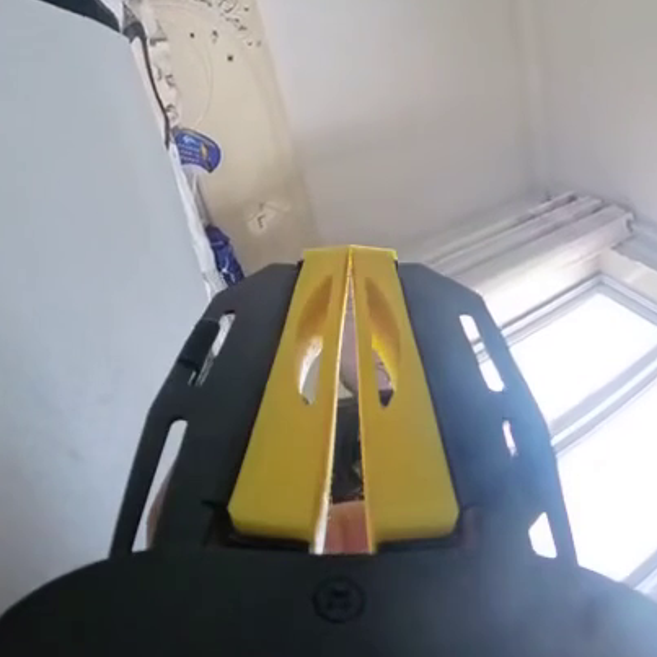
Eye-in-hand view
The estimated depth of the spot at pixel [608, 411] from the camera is 2.12 m.
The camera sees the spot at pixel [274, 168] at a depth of 2.59 m.
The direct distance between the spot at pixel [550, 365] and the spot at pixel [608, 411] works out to 0.50 m.
